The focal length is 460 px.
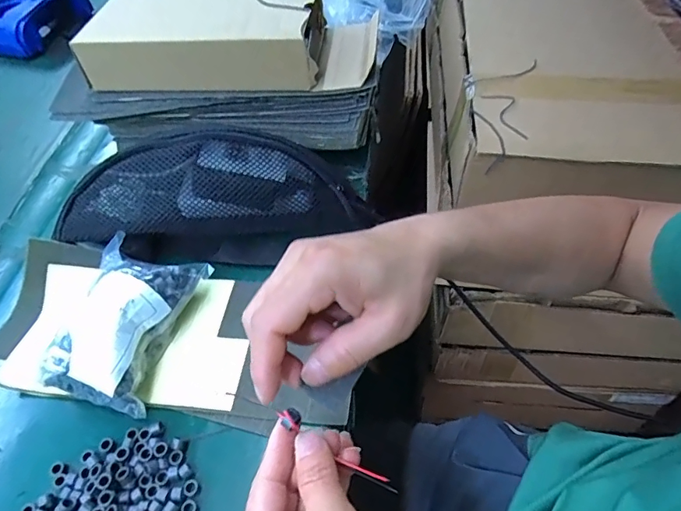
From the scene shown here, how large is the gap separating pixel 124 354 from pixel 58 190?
0.943 feet

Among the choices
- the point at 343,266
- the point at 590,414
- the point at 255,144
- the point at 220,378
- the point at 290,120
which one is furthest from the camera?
the point at 590,414

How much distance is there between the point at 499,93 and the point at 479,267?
0.32 meters

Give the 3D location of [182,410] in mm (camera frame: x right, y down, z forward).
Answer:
(-124, 122, 360)

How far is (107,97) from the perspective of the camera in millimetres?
475

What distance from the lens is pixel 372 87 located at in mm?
452

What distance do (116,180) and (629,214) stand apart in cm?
43.4

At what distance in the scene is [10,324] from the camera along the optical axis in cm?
42.0

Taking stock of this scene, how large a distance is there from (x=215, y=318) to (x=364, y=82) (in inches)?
10.39

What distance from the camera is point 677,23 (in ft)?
1.92

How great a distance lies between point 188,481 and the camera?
326 mm

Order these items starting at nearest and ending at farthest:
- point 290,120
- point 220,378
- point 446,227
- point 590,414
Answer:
point 446,227 < point 220,378 < point 290,120 < point 590,414

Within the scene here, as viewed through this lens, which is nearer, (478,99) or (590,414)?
(478,99)

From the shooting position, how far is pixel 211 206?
0.44 meters

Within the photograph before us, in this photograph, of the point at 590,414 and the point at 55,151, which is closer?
the point at 55,151

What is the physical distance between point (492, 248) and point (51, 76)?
2.301ft

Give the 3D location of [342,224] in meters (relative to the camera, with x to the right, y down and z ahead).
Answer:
(0.002, -0.030, 0.447)

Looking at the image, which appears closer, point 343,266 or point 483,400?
point 343,266

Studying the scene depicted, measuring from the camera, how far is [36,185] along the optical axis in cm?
53.7

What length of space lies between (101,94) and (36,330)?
244mm

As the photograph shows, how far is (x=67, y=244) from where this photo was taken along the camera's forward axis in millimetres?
423

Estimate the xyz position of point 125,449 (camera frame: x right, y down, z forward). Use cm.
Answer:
(-15.8, 14.3, 33.7)

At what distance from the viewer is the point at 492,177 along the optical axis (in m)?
0.50
